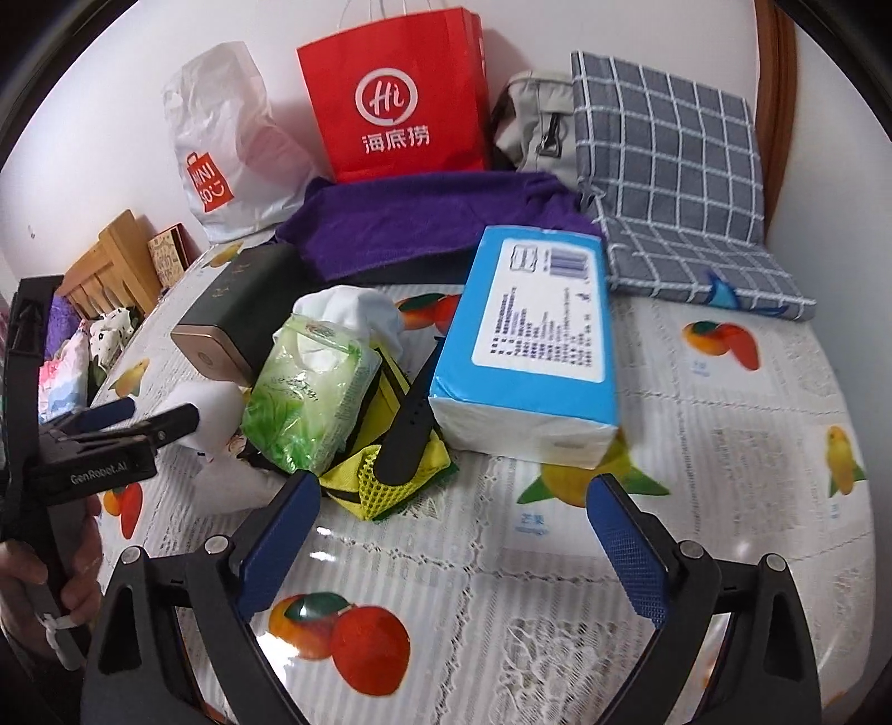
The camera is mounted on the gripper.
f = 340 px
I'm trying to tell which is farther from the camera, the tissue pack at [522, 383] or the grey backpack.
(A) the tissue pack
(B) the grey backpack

(B) the grey backpack

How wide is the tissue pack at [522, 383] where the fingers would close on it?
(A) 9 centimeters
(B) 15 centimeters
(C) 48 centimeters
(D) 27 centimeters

(A) 9 centimeters

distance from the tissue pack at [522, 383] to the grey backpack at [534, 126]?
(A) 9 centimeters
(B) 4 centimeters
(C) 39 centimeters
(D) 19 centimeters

(C) 39 centimeters

